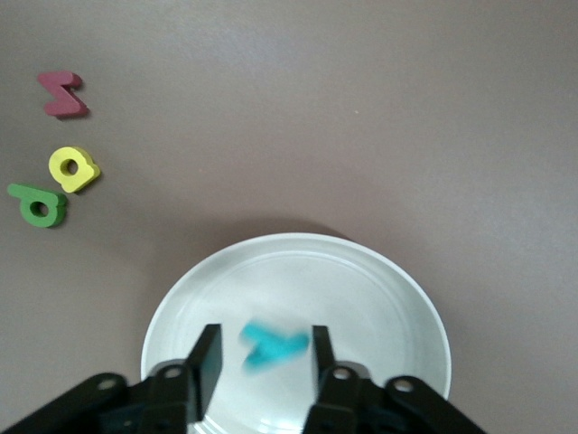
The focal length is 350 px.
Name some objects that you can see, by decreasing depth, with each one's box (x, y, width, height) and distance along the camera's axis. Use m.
1. white plate: [141, 233, 310, 201], 0.235 m
2. green letter toy: [7, 184, 61, 44], 0.220 m

